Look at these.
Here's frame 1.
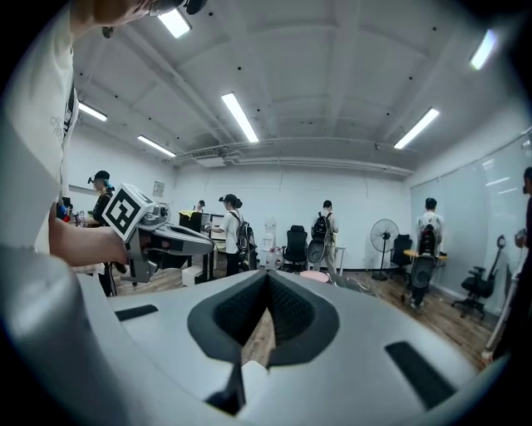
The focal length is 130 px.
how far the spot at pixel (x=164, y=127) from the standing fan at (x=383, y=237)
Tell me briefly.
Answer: Looks like 6.28 meters.
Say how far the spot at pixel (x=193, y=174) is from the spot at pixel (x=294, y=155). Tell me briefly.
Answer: About 3.63 meters, straight-line.
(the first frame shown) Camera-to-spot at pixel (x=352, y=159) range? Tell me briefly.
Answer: The depth is 2.83 meters.
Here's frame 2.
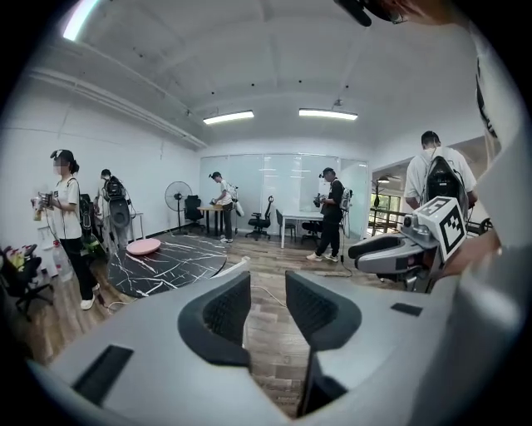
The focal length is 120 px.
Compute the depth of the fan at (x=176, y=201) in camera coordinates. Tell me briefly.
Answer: Looks like 2.84 meters.
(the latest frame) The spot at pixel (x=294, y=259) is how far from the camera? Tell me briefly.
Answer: Somewhere near 2.14 meters.
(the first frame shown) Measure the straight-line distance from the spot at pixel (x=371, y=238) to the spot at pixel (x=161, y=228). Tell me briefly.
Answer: Roughly 3.58 meters in a straight line.
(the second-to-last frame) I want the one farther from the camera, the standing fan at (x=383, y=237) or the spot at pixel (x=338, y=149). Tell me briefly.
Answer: The spot at pixel (x=338, y=149) is the more distant one.
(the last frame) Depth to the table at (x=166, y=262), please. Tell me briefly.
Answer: Looks like 0.58 meters.
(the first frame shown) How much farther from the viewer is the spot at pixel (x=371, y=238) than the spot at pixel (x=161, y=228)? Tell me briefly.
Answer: Close to 2.34 meters.
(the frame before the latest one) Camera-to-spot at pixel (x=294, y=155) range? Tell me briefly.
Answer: The camera is 3.23 meters from the spot at pixel (x=294, y=155).
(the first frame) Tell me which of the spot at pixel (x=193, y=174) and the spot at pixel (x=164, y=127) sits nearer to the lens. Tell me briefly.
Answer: the spot at pixel (x=164, y=127)
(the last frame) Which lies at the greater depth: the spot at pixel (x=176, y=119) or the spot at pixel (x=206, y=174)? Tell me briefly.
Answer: It would be the spot at pixel (x=206, y=174).
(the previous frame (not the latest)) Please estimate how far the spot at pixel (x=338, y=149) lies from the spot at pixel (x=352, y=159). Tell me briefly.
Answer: ~0.48 meters
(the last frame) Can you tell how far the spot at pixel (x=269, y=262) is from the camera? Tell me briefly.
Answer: 1.98 meters, roughly.
